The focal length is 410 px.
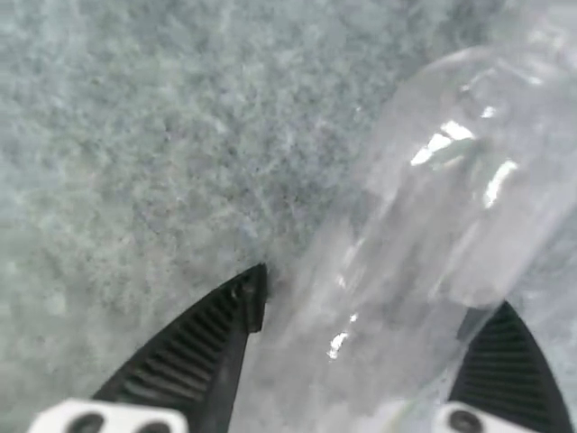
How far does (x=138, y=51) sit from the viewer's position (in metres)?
0.099

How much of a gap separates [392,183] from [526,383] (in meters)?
0.053

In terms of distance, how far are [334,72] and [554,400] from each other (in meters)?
0.085

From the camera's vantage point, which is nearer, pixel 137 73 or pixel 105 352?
pixel 137 73

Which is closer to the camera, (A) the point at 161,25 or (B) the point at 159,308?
(A) the point at 161,25

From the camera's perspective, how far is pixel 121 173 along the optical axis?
108 mm

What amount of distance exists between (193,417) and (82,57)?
87mm

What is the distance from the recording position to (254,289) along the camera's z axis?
111 mm

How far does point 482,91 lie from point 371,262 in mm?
51

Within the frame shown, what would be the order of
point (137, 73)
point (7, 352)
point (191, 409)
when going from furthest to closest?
point (7, 352)
point (137, 73)
point (191, 409)

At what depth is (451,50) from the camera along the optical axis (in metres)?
0.101

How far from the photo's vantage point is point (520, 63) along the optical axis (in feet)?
0.317

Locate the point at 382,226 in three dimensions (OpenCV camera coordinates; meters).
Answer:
(0.023, 0.002, 0.109)

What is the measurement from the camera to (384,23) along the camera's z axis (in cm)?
9.8

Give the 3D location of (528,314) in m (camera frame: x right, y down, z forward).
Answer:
(0.072, 0.030, 0.127)

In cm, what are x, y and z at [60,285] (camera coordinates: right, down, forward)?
(-6.9, 2.0, 11.9)

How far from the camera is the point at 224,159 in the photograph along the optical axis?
0.108 m

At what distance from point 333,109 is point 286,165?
0.019m

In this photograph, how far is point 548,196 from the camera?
0.106m

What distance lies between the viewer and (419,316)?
117 mm

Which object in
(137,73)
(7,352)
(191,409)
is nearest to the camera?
(191,409)

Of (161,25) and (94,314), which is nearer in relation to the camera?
(161,25)

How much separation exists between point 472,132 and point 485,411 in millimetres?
62
